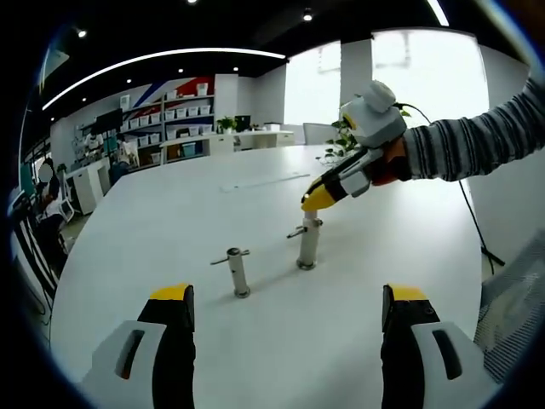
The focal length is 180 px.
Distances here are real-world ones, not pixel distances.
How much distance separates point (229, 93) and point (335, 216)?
5.469 meters

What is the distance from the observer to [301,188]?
47.9cm

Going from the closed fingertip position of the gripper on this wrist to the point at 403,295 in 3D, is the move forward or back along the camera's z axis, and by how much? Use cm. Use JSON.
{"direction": "back", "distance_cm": 3.7}

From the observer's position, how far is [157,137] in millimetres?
3583

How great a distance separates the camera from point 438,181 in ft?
2.290

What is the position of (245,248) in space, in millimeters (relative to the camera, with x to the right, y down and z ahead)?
(-56, 58, 255)

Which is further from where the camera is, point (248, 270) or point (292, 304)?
point (248, 270)

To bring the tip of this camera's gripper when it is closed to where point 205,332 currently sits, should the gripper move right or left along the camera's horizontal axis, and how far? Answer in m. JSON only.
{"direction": "left", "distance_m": 0.080}

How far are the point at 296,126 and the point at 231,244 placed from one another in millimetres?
4023

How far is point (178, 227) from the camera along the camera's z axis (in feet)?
0.962

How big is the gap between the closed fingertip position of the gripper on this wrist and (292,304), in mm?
72

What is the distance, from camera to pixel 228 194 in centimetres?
42.9

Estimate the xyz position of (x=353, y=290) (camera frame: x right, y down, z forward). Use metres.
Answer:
(0.083, 0.096, 0.188)

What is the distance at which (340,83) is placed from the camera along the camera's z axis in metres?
2.433

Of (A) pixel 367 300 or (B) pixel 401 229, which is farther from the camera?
(B) pixel 401 229

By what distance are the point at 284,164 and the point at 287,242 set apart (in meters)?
0.515

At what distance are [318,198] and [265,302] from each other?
14.4cm

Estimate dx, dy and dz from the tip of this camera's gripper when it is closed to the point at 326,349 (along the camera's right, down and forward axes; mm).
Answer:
(35, 69, 9)

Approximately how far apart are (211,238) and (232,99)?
544.6 centimetres

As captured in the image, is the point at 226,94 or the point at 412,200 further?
the point at 226,94

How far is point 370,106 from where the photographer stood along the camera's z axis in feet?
0.548

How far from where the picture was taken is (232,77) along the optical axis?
4.150 metres

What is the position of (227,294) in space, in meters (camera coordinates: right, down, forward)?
(-0.063, 0.096, 0.180)

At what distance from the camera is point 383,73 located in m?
1.795

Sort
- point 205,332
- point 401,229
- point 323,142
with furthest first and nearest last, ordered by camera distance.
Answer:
point 323,142
point 401,229
point 205,332

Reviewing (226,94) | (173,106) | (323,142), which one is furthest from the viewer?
(226,94)

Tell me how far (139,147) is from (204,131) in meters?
1.901
